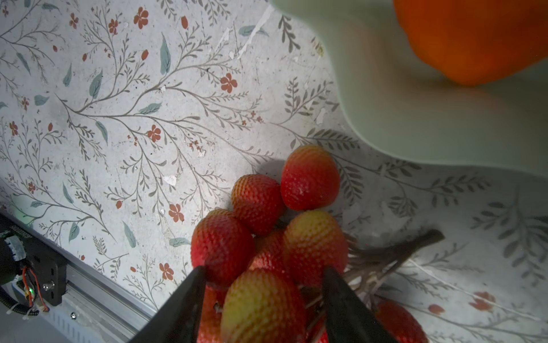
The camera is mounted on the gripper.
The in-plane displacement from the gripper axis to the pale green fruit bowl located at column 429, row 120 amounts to 6.5 centimeters right and 6.9 centimeters up.
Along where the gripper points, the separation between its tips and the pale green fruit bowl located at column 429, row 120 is 1.1 centimeters.
